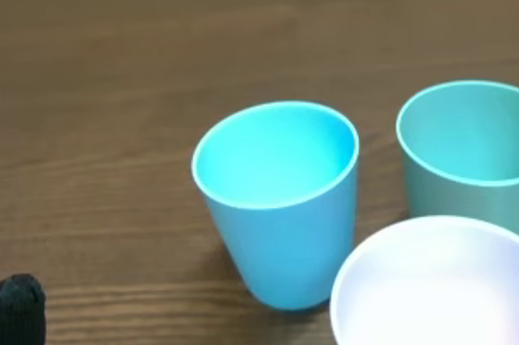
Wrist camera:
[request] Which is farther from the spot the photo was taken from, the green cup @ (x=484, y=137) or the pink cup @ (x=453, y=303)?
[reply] green cup
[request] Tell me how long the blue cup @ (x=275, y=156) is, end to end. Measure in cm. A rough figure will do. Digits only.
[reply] 10
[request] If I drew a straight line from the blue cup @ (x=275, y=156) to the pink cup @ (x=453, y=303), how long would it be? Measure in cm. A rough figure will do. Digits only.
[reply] 12
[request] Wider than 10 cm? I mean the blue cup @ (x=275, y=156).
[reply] no
